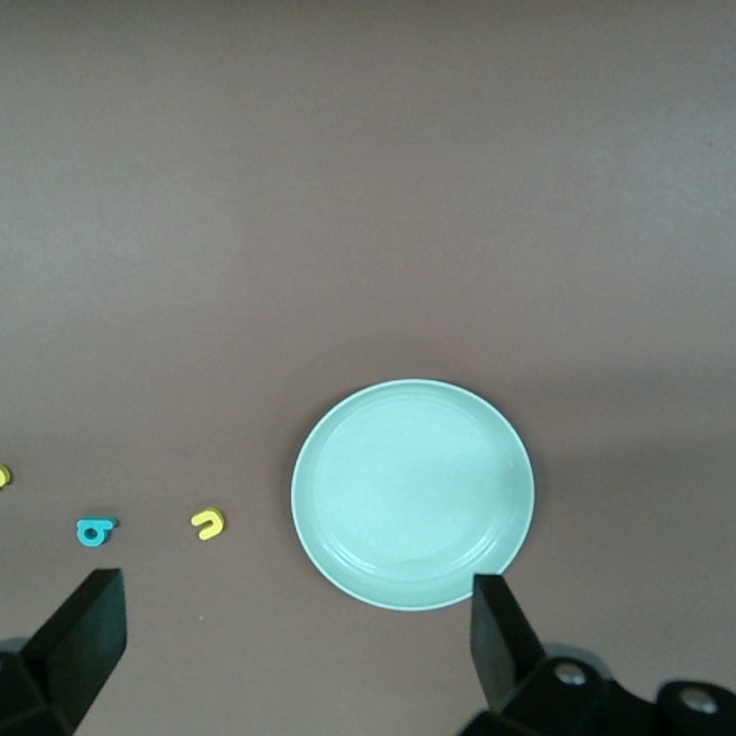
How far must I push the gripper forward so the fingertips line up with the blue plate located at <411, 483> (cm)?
about 33.2 cm
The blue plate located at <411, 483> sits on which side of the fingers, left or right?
right
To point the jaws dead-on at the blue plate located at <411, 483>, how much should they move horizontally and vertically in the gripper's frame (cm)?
7.3 cm right, 7.5 cm down
